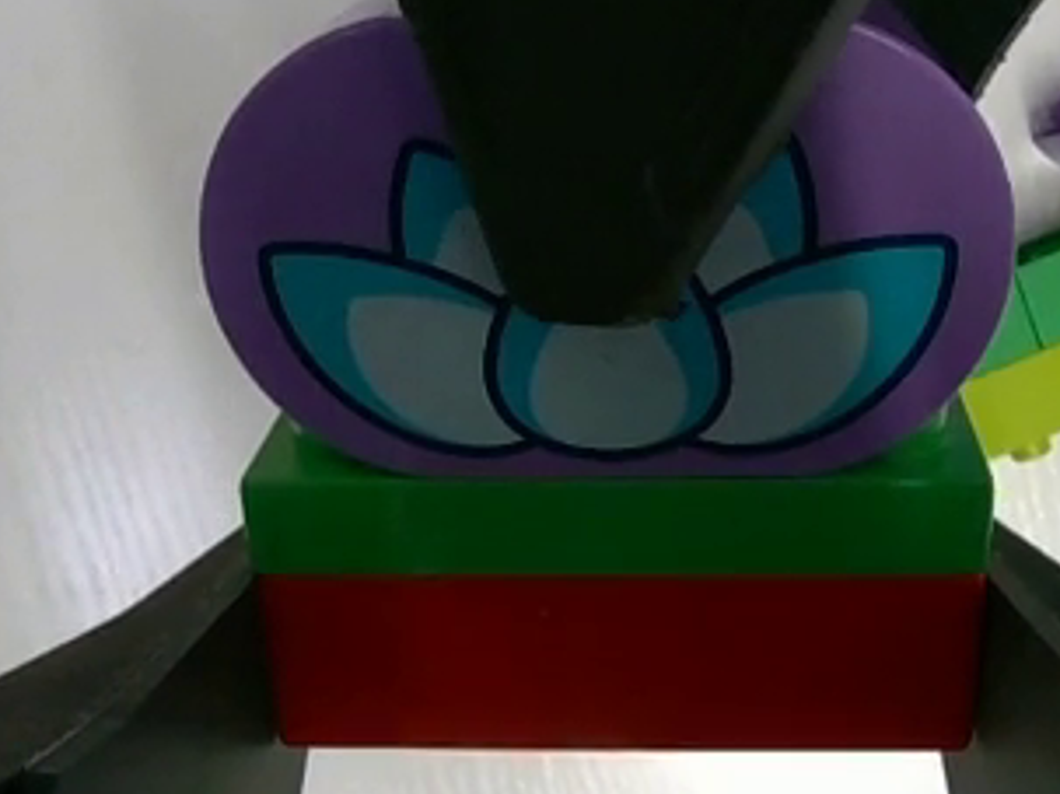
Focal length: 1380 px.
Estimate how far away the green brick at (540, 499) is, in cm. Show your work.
Real size ~ 6.2 cm
Edge pixels: (246, 505), (991, 490)
Size in pixels = sqrt((991 - 246)**2 + (505 - 490)**2) = 745 px
Distance = focal length * real size / size in pixels = 1380 * 6.2 / 745 = 11.5 cm
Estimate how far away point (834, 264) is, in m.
0.104
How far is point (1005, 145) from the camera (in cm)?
33.0
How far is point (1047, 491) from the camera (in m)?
0.339
